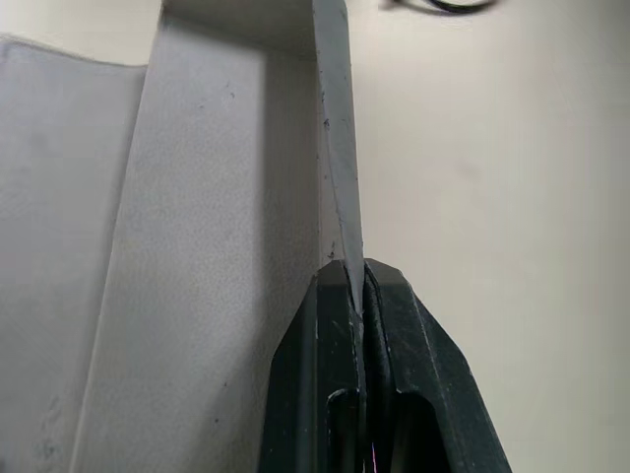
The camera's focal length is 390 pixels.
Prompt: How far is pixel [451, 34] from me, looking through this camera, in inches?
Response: Roughly 6.0in from the viewpoint.

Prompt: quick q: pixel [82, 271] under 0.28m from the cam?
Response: Yes.

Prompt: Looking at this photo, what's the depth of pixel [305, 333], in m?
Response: 0.066m.

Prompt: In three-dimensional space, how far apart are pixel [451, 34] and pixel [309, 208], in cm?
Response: Around 9.6cm.

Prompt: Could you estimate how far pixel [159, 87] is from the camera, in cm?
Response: It's roughly 13.5cm from the lens.

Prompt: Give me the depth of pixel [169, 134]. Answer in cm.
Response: That's 12.7cm.

